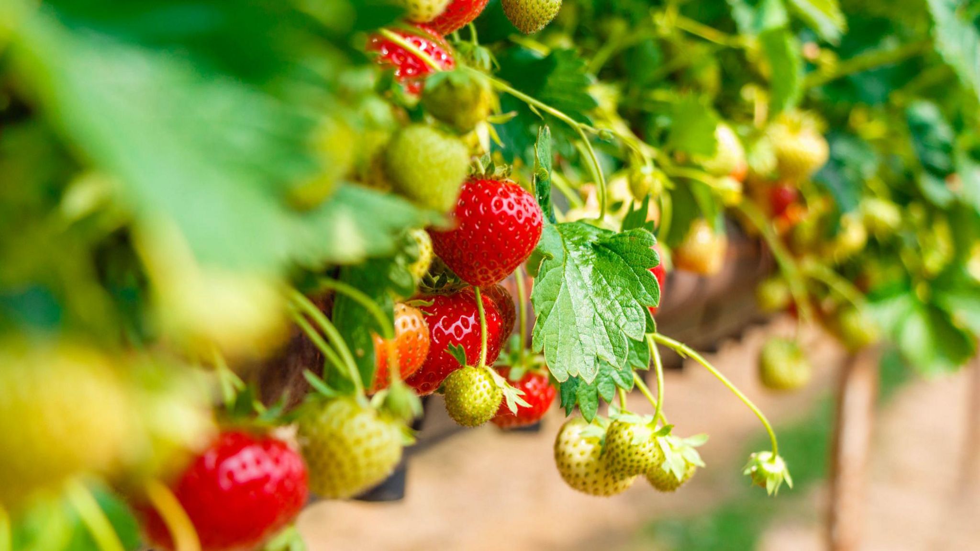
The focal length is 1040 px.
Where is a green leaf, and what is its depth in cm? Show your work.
Position in the image: (592, 297)
Edge pixels: (564, 379), (607, 230)
Span in the image = √((607 − 564)² + (379 − 230)²) = 155 px
Physical span ≈ 4.8 cm
Depth = focal length × physical span / span in the image = 1040 × 4.8 / 155 = 32.2 cm
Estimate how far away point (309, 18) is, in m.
0.19
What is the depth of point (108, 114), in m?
0.17
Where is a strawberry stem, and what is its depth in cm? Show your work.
Position in the image: (564, 119)
Edge pixels: (464, 67), (604, 174)
Span in the image = √((604 − 464)² + (174 − 67)²) = 176 px
Physical span ≈ 5.6 cm
Depth = focal length × physical span / span in the image = 1040 × 5.6 / 176 = 33.1 cm
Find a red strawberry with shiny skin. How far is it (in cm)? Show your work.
Position in the image: (489, 231)
Edge pixels: (456, 274), (523, 188)
Span in the image = √((523 − 456)² + (274 − 188)²) = 109 px
Physical span ≈ 3.1 cm
Depth = focal length × physical span / span in the image = 1040 × 3.1 / 109 = 29.6 cm
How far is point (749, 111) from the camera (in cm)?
67.1
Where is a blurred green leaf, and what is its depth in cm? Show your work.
Position in the image: (782, 68)
Edge pixels: (778, 28), (786, 108)
Span in the image = √((786 − 778)² + (108 − 28)²) = 80 px
Physical span ≈ 4.4 cm
Depth = focal length × physical span / span in the image = 1040 × 4.4 / 80 = 57.2 cm
